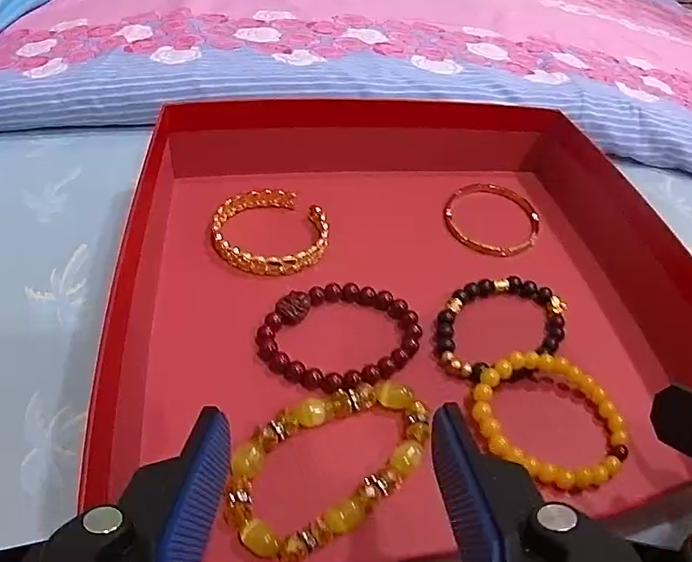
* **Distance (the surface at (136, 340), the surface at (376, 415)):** 9.5 cm
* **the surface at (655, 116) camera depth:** 35.7 cm
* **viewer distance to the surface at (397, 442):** 18.9 cm
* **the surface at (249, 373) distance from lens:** 20.6 cm
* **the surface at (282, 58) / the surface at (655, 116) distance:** 29.1 cm
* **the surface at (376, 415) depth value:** 19.7 cm
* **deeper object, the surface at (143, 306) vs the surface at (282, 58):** the surface at (282, 58)
